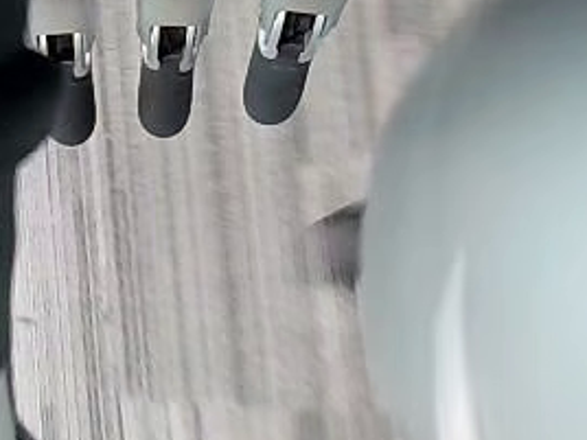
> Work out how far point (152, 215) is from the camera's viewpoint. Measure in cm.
It's 68 cm away.
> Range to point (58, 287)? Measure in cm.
Close to 73 cm.
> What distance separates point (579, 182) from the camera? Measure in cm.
The depth is 11 cm.
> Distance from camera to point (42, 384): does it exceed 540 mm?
yes
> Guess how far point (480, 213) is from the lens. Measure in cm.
Around 13 cm.
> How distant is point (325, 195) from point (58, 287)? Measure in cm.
It's about 33 cm.
